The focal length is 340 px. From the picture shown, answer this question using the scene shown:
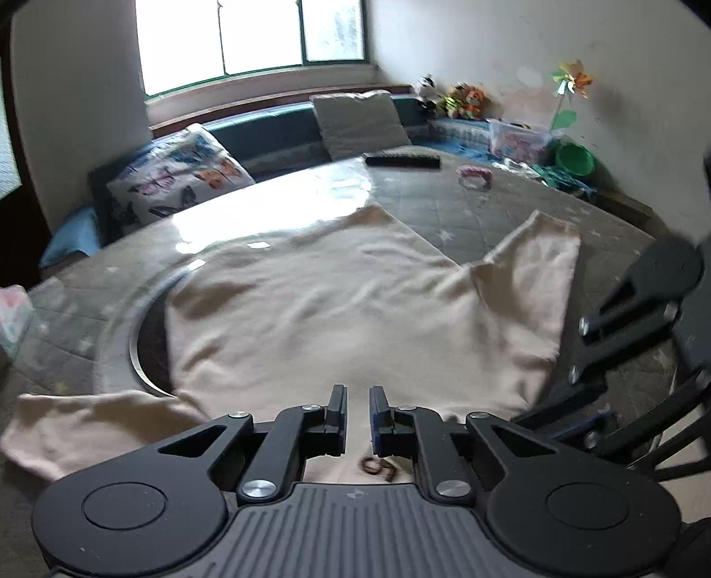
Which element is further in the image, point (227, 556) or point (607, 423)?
point (607, 423)

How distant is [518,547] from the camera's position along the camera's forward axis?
35mm

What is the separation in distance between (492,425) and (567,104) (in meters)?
2.075

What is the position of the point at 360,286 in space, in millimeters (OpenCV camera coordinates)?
(4, -3, 313)

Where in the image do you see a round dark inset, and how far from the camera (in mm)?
(149, 338), 280 mm

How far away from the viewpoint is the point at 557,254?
34.0 cm

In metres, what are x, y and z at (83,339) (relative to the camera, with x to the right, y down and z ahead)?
(-0.305, 0.049, 0.277)

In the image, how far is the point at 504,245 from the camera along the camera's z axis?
350 mm

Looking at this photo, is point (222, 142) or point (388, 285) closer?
point (388, 285)

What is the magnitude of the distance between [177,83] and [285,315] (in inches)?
103.93

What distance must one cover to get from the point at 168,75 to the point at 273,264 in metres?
2.566

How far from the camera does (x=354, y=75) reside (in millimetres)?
2598

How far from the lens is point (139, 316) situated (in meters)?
0.308

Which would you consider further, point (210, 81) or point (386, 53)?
point (386, 53)

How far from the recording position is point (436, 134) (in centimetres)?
226.0

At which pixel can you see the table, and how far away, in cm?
[467, 208], 46.2 cm

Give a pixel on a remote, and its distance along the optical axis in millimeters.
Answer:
[402,160], 658 millimeters

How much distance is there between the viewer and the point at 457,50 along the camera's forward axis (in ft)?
6.316

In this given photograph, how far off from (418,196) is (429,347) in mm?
331

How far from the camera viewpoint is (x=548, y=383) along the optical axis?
0.207 meters
